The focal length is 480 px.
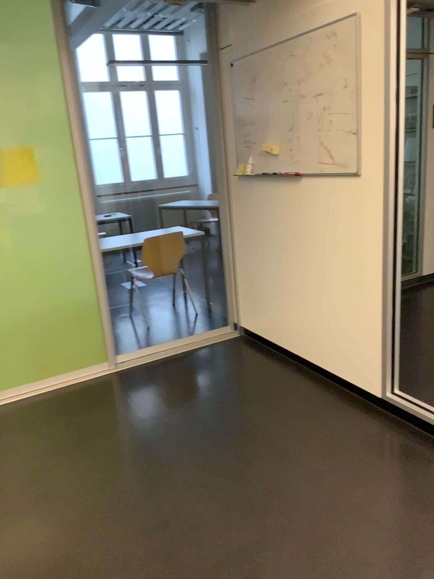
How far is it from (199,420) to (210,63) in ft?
8.31

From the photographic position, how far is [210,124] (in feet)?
12.1

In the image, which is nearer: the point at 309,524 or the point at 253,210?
the point at 309,524

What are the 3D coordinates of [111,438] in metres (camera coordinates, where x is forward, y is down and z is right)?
(2.63, 0.85, -0.57)

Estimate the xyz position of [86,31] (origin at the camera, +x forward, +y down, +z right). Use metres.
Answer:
(3.10, -1.61, -0.83)

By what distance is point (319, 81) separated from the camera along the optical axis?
2588 millimetres

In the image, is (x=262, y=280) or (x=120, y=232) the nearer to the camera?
(x=262, y=280)

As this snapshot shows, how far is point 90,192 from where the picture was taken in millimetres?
3275

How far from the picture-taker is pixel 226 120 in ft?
11.6

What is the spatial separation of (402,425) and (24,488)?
1908mm

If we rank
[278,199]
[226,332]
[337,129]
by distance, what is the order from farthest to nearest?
[226,332] > [278,199] > [337,129]

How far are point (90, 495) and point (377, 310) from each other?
5.55ft

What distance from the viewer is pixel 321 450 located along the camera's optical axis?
2381 millimetres

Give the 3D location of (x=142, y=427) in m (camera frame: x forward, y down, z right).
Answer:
(2.72, 0.81, -0.41)

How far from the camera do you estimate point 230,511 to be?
6.66 feet

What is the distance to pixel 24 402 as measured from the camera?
10.2 feet

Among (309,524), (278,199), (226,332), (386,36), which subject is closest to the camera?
(309,524)

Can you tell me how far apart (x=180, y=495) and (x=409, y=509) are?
37.9 inches

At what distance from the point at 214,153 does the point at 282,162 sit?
0.90 m

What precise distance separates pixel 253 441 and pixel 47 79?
8.07 feet

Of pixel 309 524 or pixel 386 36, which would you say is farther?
pixel 386 36

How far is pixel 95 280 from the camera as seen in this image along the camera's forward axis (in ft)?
11.1

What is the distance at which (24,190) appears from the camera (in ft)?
9.97
